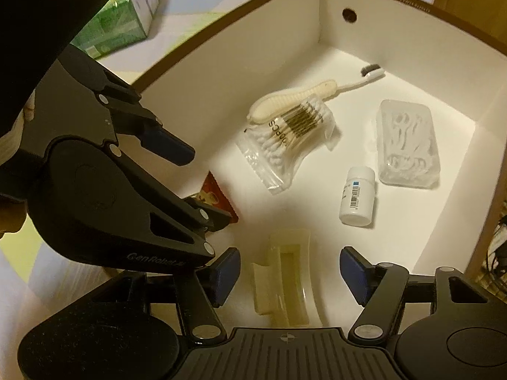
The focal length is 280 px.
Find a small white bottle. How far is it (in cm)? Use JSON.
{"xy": [358, 196], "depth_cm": 21.8}
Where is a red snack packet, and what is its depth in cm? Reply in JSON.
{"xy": [214, 194], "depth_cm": 23.4}
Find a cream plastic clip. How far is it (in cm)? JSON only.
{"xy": [288, 285], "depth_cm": 19.1}
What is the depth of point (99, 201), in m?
0.078
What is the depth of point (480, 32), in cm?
19.1
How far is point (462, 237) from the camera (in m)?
0.143
